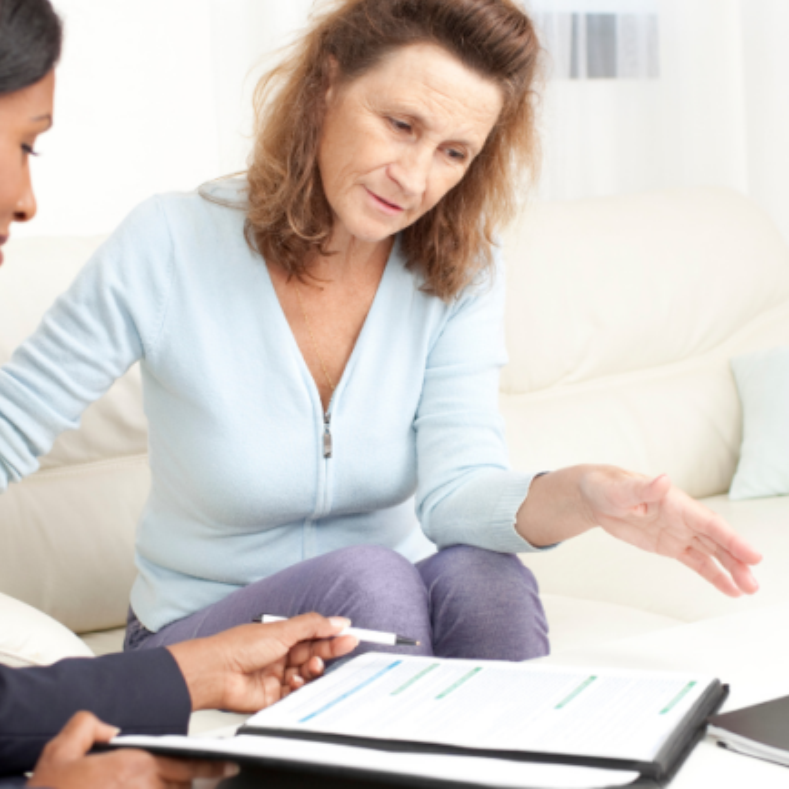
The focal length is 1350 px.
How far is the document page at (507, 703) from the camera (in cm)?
85.6
